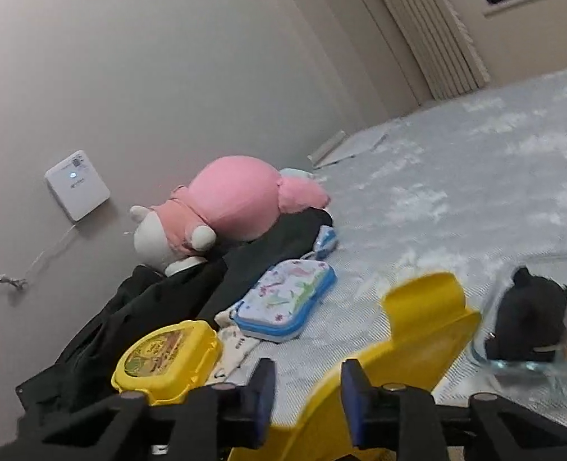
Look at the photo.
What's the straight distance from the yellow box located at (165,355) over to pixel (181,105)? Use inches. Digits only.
35.0
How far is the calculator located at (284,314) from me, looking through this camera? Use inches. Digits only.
calculator not found
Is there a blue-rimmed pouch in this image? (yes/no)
yes
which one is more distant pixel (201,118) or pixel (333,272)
pixel (201,118)
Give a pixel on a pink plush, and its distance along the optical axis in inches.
(229,206), 37.6 in
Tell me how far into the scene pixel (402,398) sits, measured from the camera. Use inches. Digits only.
3.5
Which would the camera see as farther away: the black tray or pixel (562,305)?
no black tray in view
